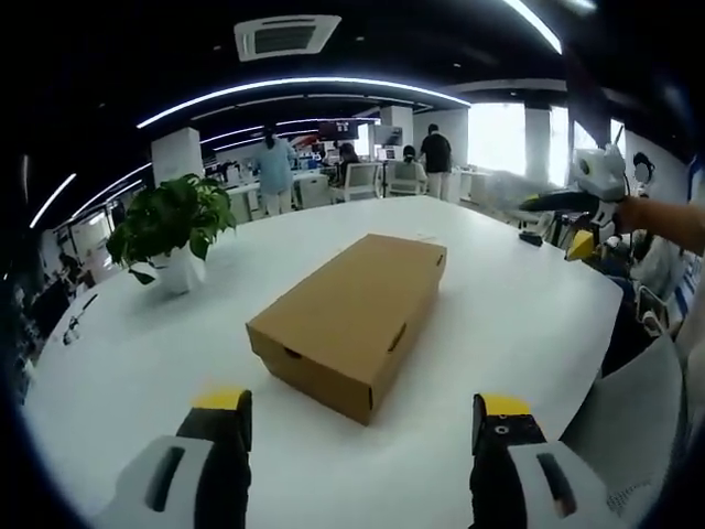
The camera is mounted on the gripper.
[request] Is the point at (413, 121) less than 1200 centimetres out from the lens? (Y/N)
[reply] Y.
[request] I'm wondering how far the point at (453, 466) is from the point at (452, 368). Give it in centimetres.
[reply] 13.5 centimetres.
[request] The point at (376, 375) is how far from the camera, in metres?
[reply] 0.178 metres.
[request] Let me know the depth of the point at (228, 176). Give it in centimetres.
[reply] 413.3 centimetres.
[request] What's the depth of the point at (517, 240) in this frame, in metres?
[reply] 0.669 metres.
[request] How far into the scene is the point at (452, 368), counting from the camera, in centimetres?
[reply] 28.0 centimetres.
